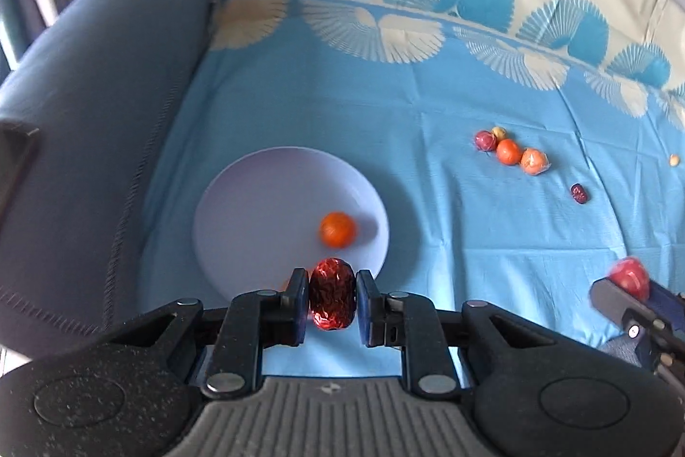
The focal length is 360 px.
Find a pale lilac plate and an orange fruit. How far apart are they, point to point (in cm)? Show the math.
Pale lilac plate: at (257, 216), depth: about 37.5 cm
Orange fruit: at (338, 228), depth: about 35.4 cm
Difference in the image plane: about 8.6 cm
Depth difference = 37.5 - 35.4 = 2.1 cm
Straight-line distance = sqrt(difference in the image plane^2 + depth difference^2) = sqrt(8.6^2 + 2.1^2) = 8.9 cm
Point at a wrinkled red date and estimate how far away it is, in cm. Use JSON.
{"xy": [332, 302], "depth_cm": 13.1}
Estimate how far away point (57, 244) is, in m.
0.218
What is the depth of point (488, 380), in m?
0.058
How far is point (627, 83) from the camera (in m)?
0.634
